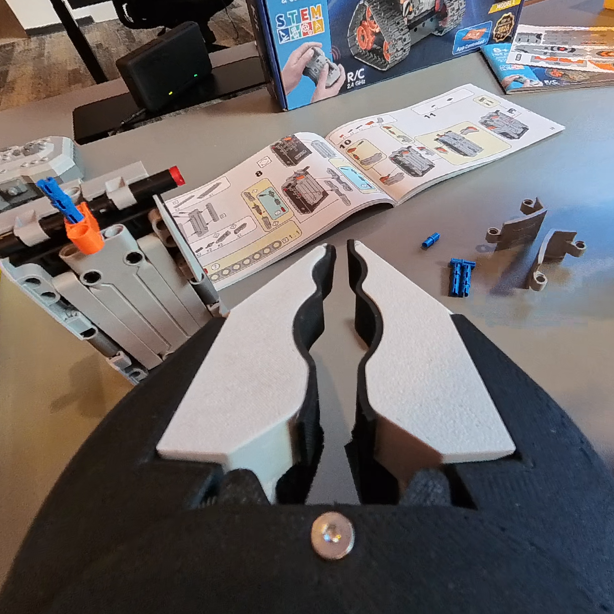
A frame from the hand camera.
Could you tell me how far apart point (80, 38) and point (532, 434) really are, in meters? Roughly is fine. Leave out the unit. 2.05
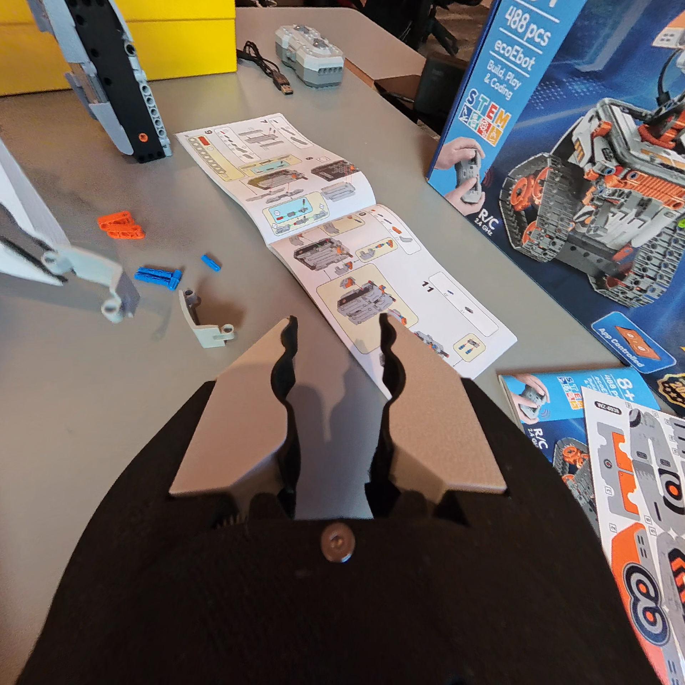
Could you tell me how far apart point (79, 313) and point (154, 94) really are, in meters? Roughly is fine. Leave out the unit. 0.30
